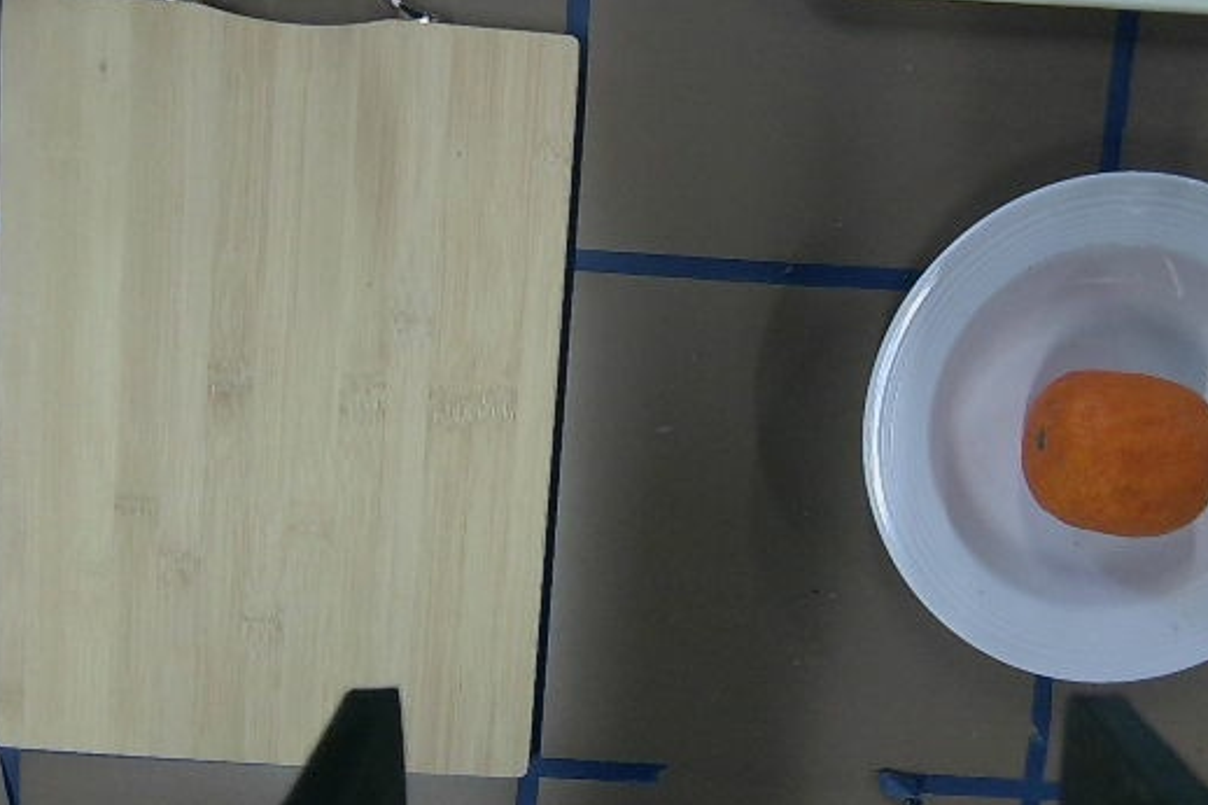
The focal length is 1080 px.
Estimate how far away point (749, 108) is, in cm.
47.5
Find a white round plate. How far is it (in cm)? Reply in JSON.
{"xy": [1118, 271], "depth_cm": 47.1}
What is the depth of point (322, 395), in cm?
47.9
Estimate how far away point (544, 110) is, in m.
0.469
